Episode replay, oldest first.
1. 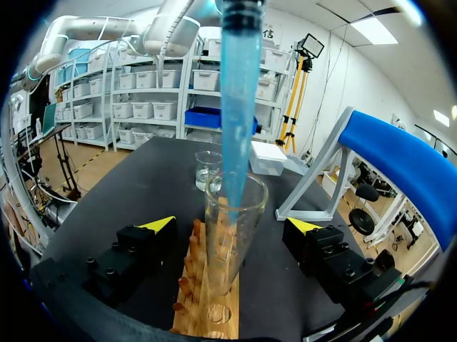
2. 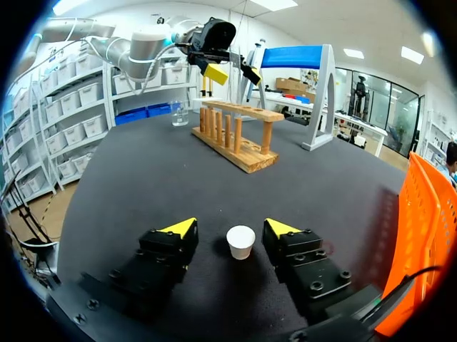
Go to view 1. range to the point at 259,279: 18 cm
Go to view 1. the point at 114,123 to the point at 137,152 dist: 201 cm
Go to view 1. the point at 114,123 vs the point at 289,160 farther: The point at 114,123
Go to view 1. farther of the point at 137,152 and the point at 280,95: The point at 280,95
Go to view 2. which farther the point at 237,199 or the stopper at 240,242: The point at 237,199
